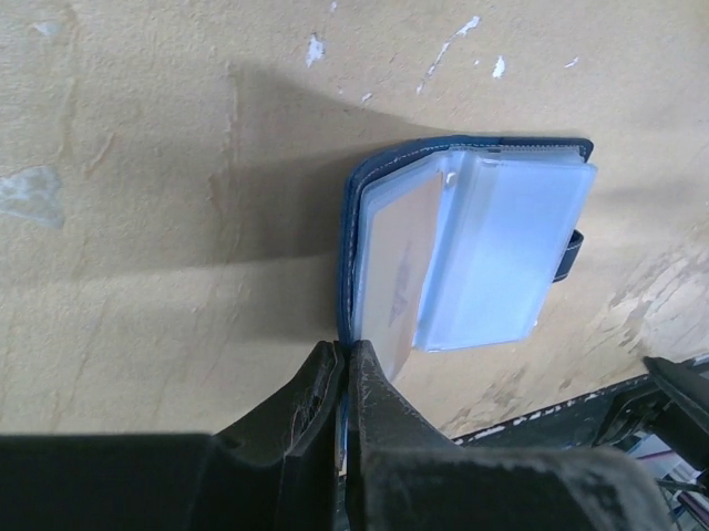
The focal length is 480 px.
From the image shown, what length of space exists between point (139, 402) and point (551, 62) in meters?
0.201

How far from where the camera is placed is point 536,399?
0.348 meters

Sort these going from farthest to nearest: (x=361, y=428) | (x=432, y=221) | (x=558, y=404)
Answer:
(x=558, y=404) > (x=432, y=221) > (x=361, y=428)

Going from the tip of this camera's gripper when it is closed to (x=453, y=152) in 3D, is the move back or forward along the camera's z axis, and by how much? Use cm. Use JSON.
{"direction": "forward", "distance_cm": 2.7}

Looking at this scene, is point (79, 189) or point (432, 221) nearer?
point (79, 189)

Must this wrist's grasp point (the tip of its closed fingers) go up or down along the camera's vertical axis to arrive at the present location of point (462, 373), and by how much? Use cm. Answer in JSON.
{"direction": "down", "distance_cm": 3.7}

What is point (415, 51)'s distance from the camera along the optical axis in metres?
0.151

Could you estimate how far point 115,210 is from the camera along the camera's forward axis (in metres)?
0.137

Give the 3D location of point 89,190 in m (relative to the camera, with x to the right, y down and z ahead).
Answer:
(-0.071, -0.020, 0.131)

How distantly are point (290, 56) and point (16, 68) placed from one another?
2.56 inches

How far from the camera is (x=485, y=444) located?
0.344 m

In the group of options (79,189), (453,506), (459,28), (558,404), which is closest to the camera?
(453,506)

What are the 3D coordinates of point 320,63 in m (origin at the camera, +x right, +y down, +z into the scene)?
(-0.010, -0.059, 0.139)

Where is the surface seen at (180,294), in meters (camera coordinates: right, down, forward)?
(-0.058, 0.010, 0.161)

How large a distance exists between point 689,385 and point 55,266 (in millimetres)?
224

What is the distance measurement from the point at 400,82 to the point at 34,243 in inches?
4.62

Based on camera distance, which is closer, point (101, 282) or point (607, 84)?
point (101, 282)

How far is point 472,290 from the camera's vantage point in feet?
0.688

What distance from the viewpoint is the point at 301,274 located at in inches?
7.08

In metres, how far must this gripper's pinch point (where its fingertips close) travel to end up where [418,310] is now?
0.068

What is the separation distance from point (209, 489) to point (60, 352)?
14.6 cm

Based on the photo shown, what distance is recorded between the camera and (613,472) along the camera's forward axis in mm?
31

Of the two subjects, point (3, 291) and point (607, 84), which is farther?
point (607, 84)

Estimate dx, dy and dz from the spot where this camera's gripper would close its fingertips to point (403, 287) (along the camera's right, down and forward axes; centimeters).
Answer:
(2.1, -1.8, 3.0)

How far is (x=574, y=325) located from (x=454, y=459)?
0.312 meters

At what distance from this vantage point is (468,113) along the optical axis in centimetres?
17.3

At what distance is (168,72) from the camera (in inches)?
4.85
